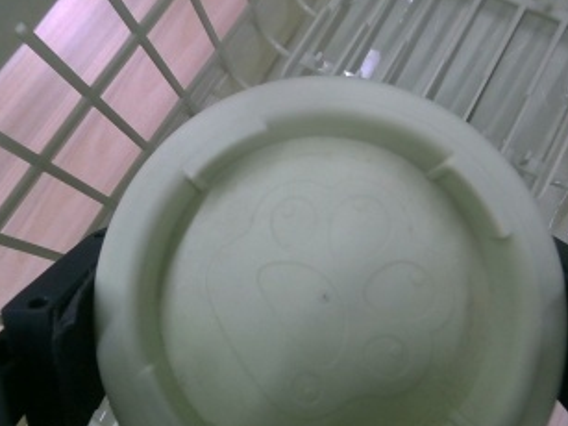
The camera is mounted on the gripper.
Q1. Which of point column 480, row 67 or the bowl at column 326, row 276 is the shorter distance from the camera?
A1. The bowl at column 326, row 276.

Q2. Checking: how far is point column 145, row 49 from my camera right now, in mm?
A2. 157 mm.

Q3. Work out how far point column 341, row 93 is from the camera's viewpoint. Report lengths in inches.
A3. 3.0 in.

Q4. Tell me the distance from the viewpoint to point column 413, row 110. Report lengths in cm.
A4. 7.5 cm.

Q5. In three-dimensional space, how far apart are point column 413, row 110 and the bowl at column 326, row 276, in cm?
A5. 3.5 cm.

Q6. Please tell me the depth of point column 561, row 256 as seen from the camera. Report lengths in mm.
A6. 78 mm.

